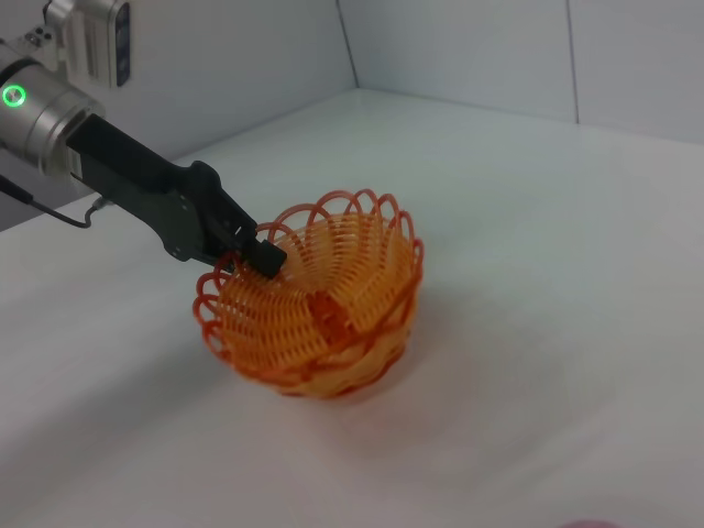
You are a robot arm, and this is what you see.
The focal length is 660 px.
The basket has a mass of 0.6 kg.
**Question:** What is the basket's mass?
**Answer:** 0.6 kg

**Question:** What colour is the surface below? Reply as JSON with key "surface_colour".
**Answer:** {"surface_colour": "white"}

**Question:** nearer the camera? the basket at (320, 309) or point (605, 21)
Answer in a sentence.
**Answer:** The basket at (320, 309) is nearer the lens.

**Question:** How far away from the viewer does point (537, 355) sit? Answer in a sentence.
**Answer:** It's 34.4 cm away.

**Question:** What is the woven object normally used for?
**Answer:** Holding or carrying small items

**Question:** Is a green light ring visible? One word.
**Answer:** Yes

